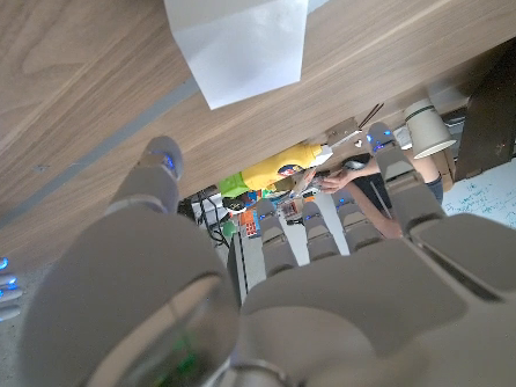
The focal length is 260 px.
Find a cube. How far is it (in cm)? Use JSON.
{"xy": [236, 34], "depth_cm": 12.4}
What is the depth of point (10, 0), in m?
0.14
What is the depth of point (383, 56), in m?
0.31
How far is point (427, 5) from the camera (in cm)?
24.9
